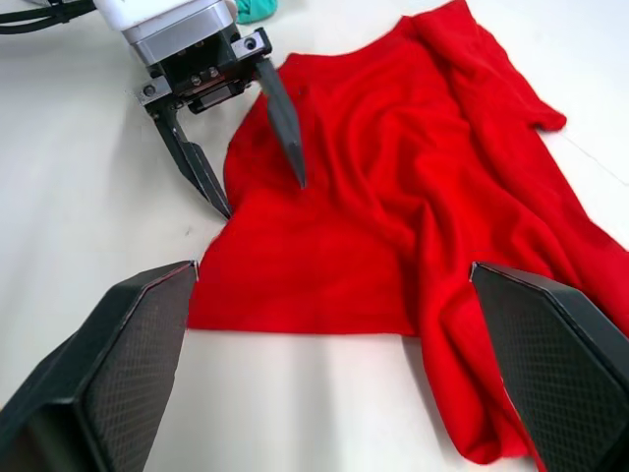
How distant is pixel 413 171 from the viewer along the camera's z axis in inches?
10.08

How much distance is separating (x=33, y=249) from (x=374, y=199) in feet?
0.648

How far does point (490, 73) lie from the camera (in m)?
0.309

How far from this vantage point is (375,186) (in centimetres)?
25.1

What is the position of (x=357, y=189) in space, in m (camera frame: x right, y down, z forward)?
(0.027, -0.028, 0.246)

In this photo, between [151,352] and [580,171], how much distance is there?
30.6 cm

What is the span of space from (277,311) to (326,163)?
0.347 feet

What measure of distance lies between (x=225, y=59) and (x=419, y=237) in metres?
0.146

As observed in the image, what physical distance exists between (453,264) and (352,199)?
2.81 inches

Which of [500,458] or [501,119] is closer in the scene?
[500,458]

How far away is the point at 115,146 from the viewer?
25.4 centimetres

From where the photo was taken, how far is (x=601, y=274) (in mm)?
224

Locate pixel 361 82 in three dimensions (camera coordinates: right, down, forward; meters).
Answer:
(0.037, -0.120, 0.307)

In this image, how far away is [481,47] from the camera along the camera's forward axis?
1.104 feet

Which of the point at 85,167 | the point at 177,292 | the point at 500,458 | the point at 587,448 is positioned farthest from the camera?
the point at 85,167

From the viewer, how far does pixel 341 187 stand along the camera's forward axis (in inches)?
9.58

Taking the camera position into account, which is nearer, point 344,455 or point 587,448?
point 587,448

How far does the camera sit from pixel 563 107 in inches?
12.26

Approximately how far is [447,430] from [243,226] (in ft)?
0.485

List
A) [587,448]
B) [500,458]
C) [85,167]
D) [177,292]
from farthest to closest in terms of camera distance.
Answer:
[85,167], [500,458], [177,292], [587,448]

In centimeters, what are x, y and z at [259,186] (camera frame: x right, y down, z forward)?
(-3.4, -2.9, 24.3)

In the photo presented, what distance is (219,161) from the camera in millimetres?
255

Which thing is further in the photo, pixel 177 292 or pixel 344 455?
pixel 344 455
